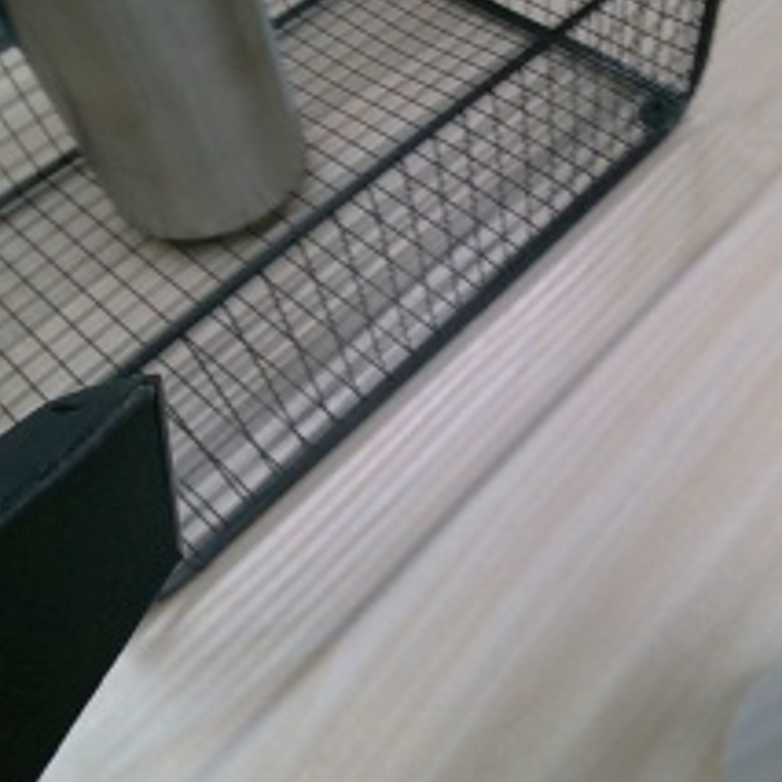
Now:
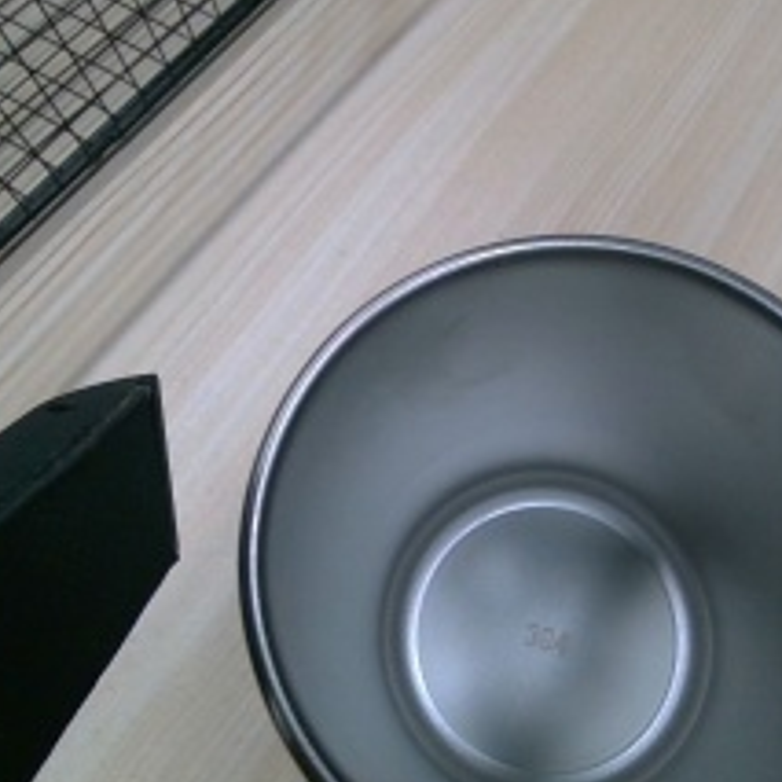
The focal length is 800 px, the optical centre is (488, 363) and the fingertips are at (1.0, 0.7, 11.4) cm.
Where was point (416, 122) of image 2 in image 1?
[730, 324]
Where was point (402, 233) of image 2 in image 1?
[722, 423]
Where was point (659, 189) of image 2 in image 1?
out of view
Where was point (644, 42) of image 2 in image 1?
out of view
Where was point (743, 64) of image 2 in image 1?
out of view
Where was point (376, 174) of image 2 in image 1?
[697, 367]
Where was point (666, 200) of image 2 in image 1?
out of view
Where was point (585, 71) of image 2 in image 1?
out of view
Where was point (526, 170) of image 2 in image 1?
out of view
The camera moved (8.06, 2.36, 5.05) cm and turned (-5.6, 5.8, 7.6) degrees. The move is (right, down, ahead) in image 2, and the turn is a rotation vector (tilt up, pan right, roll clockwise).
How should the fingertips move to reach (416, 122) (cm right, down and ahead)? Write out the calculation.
Same point in image 1: (730, 324)
Lens distortion: small
With the camera's turn undone = (730, 324) rotated by (5.6, -5.8, -7.6) degrees = (634, 221)
Shift in x = 634 - 416 = 218 px
Pixels from centre = 634 - 488 = 146 px
Depth = (focal length * move right - pixels from centre * move ahead) / shift = (800 * 8.06 - 146 * 5.05) / 218 = (6448 - 737.3) / 218 = 5710.7 / 218 = 26.2 cm
Right of the camera = (x - centre x) * depth / focal length = (416 - 488) * 26.2 / 800 = -2.4 cm
Down from the camera = (y - centre y) * depth / focal length = (122 - 363) * 26.2 / 800 = -7.9 cm
From the fingertips = (right, down, depth) - fingertips = (-2.4, -7.9, 26.2) - (1.0, 0.7, 11.4) = (-3.4, -8.6, 14.8) cm
Between the fingers? no
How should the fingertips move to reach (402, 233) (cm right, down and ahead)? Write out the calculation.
Same point in image 1: (722, 423)
Lens distortion: small
With the camera's turn undone = (722, 423) rotated by (5.6, -5.8, -7.6) degrees = (637, 319)
Shift in x = 637 - 402 = 235 px
Pixels from centre = 637 - 488 = 149 px
Depth = (focal length * move right - pixels from centre * move ahead) / shift = (800 * 8.06 - 149 * 5.05) / 235 = (6448 - 752.45) / 235 = 5695.55 / 235 = 24.2 cm
Right of the camera = (x - centre x) * depth / focal length = (402 - 488) * 24.2 / 800 = -2.6 cm
Down from the camera = (y - centre y) * depth / focal length = (233 - 363) * 24.2 / 800 = -3.9 cm
From the fingertips = (right, down, depth) - fingertips = (-2.6, -3.9, 24.2) - (1.0, 0.7, 11.4) = (-3.6, -4.6, 12.8) cm
Between the fingers? no
